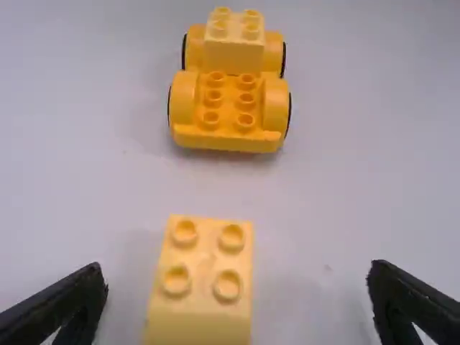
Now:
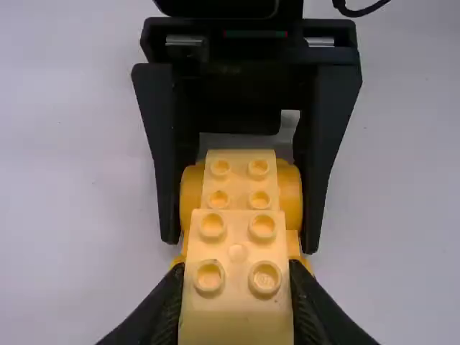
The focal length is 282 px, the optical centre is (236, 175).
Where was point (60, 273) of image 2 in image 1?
[75, 108]
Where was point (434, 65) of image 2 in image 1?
out of view
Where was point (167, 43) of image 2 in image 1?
out of view
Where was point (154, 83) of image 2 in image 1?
out of view
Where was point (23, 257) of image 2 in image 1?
[41, 98]
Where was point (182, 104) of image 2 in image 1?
out of view
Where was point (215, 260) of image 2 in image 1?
moved
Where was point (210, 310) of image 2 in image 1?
on the gripper
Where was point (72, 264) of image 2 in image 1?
[86, 103]
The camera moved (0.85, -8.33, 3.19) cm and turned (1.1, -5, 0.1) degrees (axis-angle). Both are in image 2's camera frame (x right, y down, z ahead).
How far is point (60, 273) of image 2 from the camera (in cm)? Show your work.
Match in image 1: (75, 108)
Lens distortion: small
Without the rotation = (75, 108) rotated by (-1.1, 5, -0.1) degrees = (107, 117)
Parallax in y = 117 - 273 = -156 px
Pixels from centre = 117 - 175 = -58 px
Depth = (focal length × move down - pixels from centre × move ahead) / parallax = (282 × (-8.33) - (-58) × 3.19) / (-156) = (-2349.06 - (-185.02)) / (-156) = -2164.04 / (-156) = 13.9 cm
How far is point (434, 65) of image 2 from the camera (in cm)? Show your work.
Match in image 1: out of view, so can't triangulate
Estimated depth ≈ 24.6 cm
